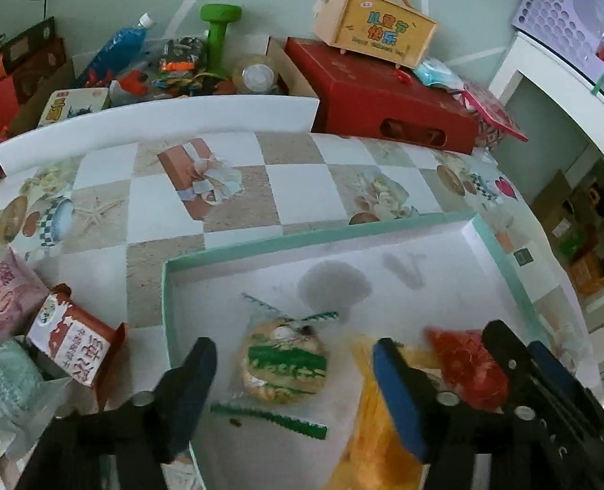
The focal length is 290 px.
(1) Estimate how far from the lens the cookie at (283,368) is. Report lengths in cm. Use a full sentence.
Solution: From the look of it, the cookie at (283,368) is 14.1 cm from the camera.
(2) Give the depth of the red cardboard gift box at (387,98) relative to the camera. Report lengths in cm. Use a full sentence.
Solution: The red cardboard gift box at (387,98) has a depth from the camera of 37.3 cm.
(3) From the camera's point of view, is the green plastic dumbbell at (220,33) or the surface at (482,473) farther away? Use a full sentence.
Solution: Of the surface at (482,473) and the green plastic dumbbell at (220,33), the one with the larger depth is the green plastic dumbbell at (220,33).
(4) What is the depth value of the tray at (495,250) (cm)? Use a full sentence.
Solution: From where the picture was taken, the tray at (495,250) is about 24.2 cm away.
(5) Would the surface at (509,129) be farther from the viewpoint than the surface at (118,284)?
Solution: yes
